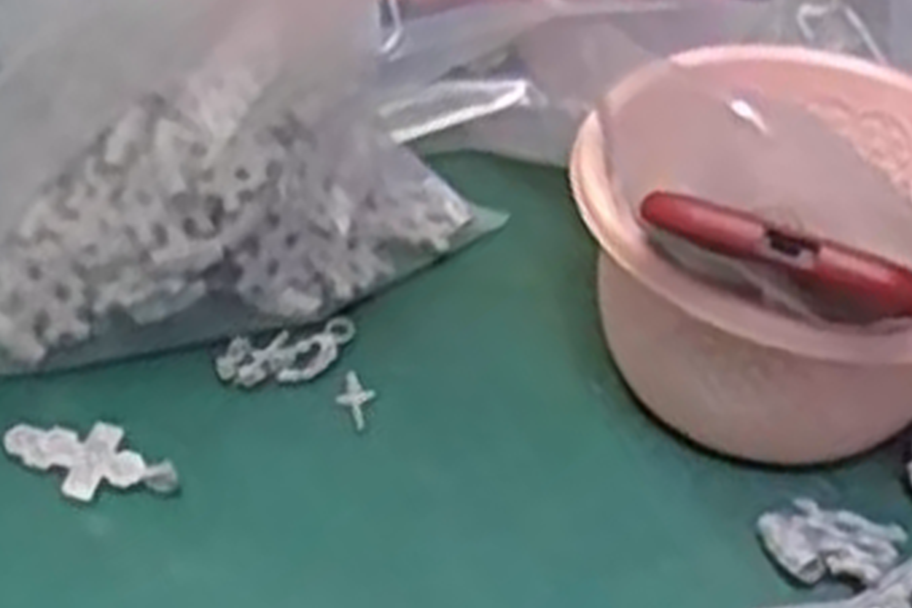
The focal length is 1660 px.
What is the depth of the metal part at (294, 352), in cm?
58.2
